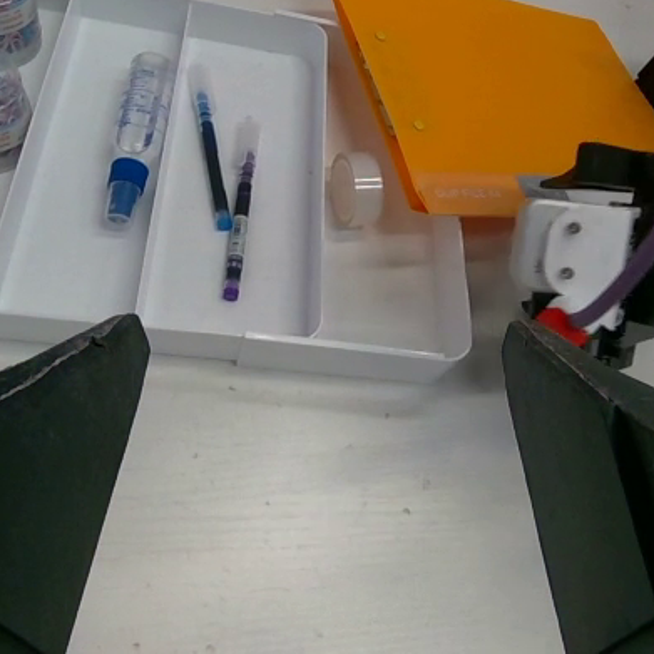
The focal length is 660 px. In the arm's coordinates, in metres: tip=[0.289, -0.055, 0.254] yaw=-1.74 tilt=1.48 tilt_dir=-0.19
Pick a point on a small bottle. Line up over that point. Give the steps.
Small bottle: pixel (137, 136)
Spot straight below the gripper: (213, 536)
Error right in the picture: about -0.079 m
Error up in the picture: about 0.225 m
Picture right, in the arm's axes = (cos(yaw), sin(yaw)) = (cos(-1.74), sin(-1.74)) = (-0.168, -0.986)
Picture up, in the arm's axes = (-sin(yaw), cos(yaw)) = (0.986, -0.168)
Move = error right * picture right + error up * picture up = -0.079 * (-0.168, -0.986) + 0.225 * (0.986, -0.168) = (0.235, 0.040) m
Goal = tip + move = (0.289, -0.055) + (0.235, 0.040) = (0.524, -0.015) m
Distance to move = sqrt(0.235^2 + 0.040^2) = 0.238 m
Lined up before moving (within 0.02 m)? 0.238 >= 0.02, so no
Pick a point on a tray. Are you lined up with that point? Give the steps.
Tray: pixel (375, 350)
Spot straight below the gripper: (213, 536)
Error right in the picture: about 0.074 m
Error up in the picture: about 0.095 m
Picture right, in the arm's axes = (cos(yaw), sin(yaw)) = (cos(-1.74), sin(-1.74)) = (-0.168, -0.986)
Picture up, in the arm's axes = (-sin(yaw), cos(yaw)) = (0.986, -0.168)
Move = error right * picture right + error up * picture up = 0.074 * (-0.168, -0.986) + 0.095 * (0.986, -0.168) = (0.081, -0.089) m
Goal = tip + move = (0.289, -0.055) + (0.081, -0.089) = (0.370, -0.144) m
Distance to move = sqrt(0.081^2 + (-0.089)^2) = 0.120 m
Lined up (within 0.02 m)? 0.120 >= 0.02, so no
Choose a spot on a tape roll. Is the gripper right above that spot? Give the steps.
Tape roll: pixel (357, 186)
Spot straight below the gripper: (213, 536)
Error right in the picture: about 0.060 m
Error up in the picture: about 0.204 m
Picture right, in the arm's axes = (cos(yaw), sin(yaw)) = (cos(-1.74), sin(-1.74)) = (-0.168, -0.986)
Picture up, in the arm's axes = (-sin(yaw), cos(yaw)) = (0.986, -0.168)
Move = error right * picture right + error up * picture up = 0.060 * (-0.168, -0.986) + 0.204 * (0.986, -0.168) = (0.191, -0.093) m
Goal = tip + move = (0.289, -0.055) + (0.191, -0.093) = (0.480, -0.148) m
Distance to move = sqrt(0.191^2 + (-0.093)^2) = 0.212 m
Lined up (within 0.02 m)? 0.212 >= 0.02, so no
